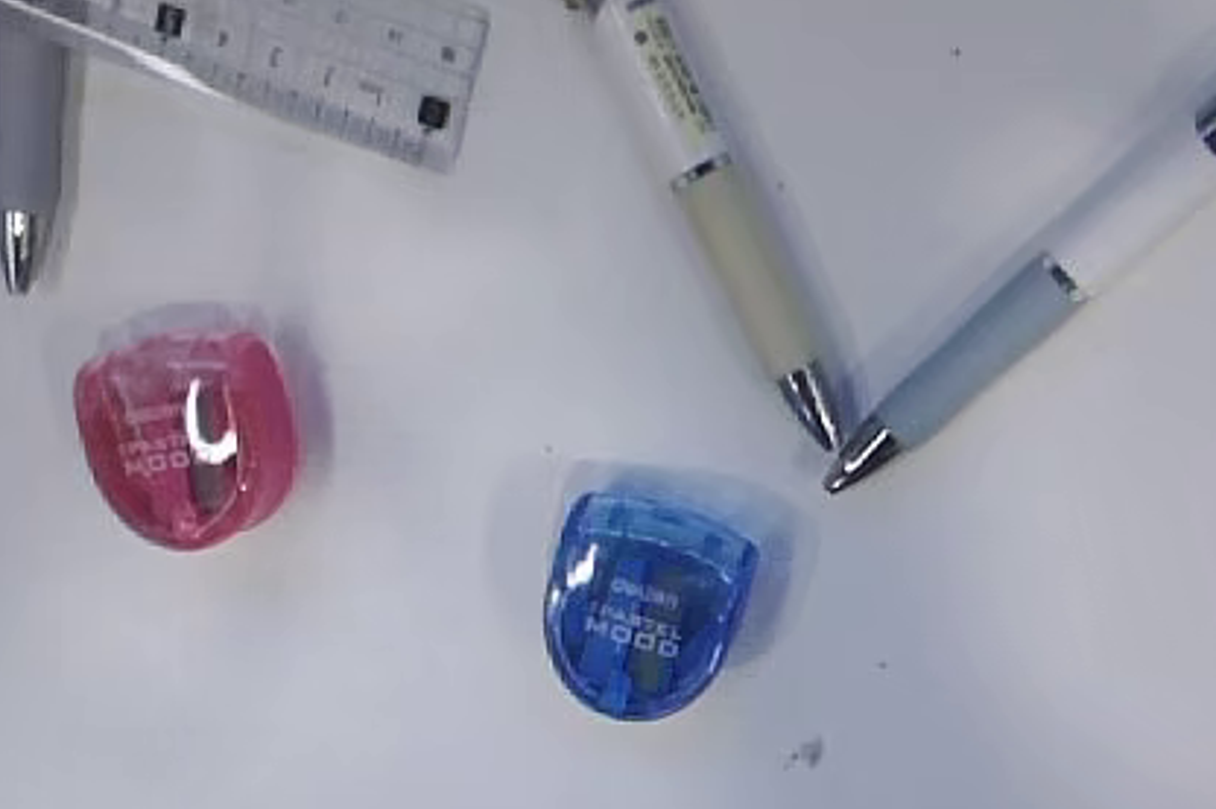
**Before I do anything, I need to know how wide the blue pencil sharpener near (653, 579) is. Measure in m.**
I'd say 0.035 m.

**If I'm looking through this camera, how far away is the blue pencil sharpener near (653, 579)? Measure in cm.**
The camera is 26.3 cm from the blue pencil sharpener near (653, 579).

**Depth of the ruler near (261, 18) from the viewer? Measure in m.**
Somewhere near 0.265 m.

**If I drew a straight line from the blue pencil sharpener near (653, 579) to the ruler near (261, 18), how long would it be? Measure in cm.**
They're about 12.5 cm apart.

